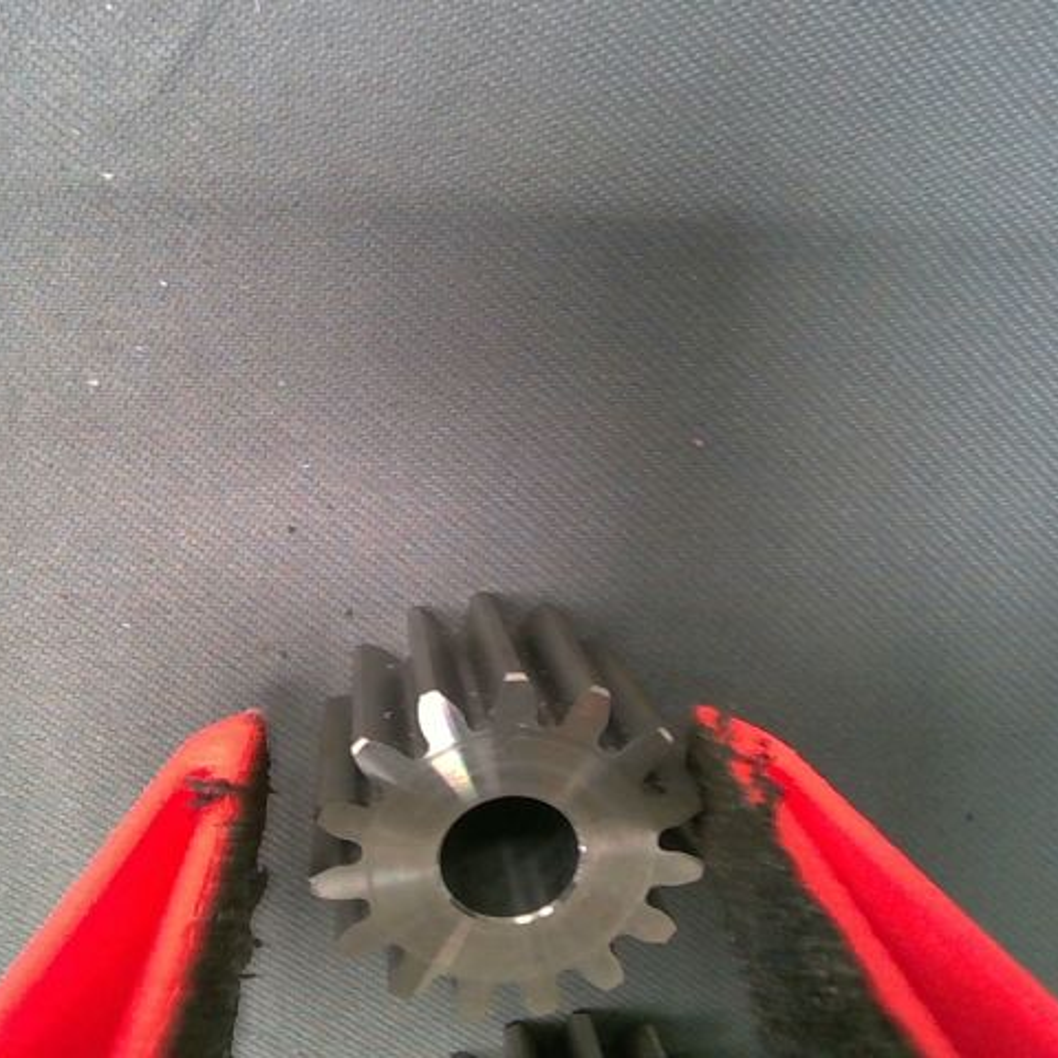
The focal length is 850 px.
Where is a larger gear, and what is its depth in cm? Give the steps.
Location: (501, 781)
Endpoints: (320, 794), (683, 822)
Span in pixels = sqrt((683 - 320)^2 + (822 - 794)^2) = 364 px
True span ≈ 3.6 cm
Distance from the camera = focal length * true span / span in pixels = 850 * 3.6 / 364 = 8.4 cm
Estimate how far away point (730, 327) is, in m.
0.100
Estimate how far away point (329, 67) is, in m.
0.092
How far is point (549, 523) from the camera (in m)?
0.104
